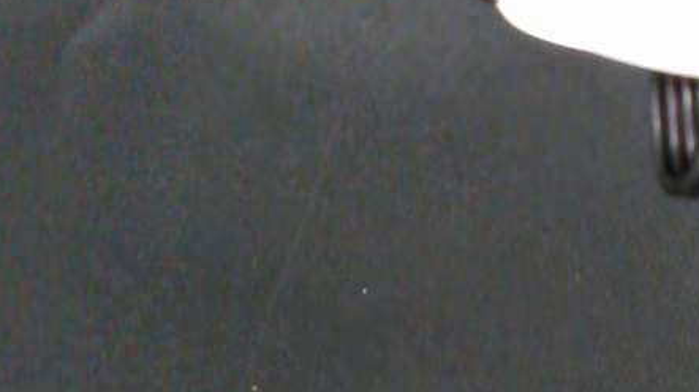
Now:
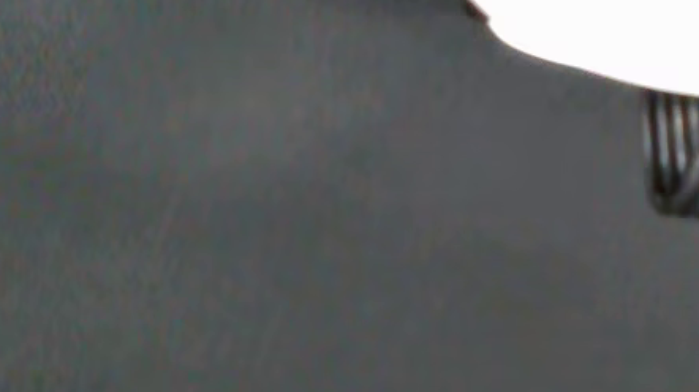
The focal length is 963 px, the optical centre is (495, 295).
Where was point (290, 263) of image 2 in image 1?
[473, 146]
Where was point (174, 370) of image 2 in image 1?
[348, 254]
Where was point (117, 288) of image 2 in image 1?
[290, 164]
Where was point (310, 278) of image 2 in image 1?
[494, 164]
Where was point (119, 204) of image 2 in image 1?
[294, 75]
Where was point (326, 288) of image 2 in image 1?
[511, 175]
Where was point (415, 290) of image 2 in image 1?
[607, 182]
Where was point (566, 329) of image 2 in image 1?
out of view
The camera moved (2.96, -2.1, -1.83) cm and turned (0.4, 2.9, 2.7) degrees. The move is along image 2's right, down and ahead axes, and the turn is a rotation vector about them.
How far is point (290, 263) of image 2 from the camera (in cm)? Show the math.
In image 1: (473, 146)
Lens distortion: small
Corrected for the turn = (473, 146) rotated by (-0.4, -2.9, -2.7) degrees = (417, 155)
Disparity in x = 417 - 290 = 127 px
Pixels from centre = 417 - 495 = -78 px
Depth = (focal length × move right - pixels from centre × move ahead) / disparity = (963 × 2.96 - (-78) × (-1.83)) / 127 = (2850.48 - 142.74) / 127 = 2707.74 / 127 = 21.3 cm
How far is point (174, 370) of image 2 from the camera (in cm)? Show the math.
In image 1: (348, 254)
Lens distortion: small
Corrected for the turn = (348, 254) rotated by (-0.4, -2.9, -2.7) degrees = (296, 269)
Disparity in x = 296 - 174 = 122 px
Pixels from centre = 296 - 495 = -199 px
Depth = (focal length × move right - pixels from centre × move ahead) / disparity = (963 × 2.96 - (-199) × (-1.83)) / 122 = (2850.48 - 364.17) / 122 = 2486.31 / 122 = 20.4 cm
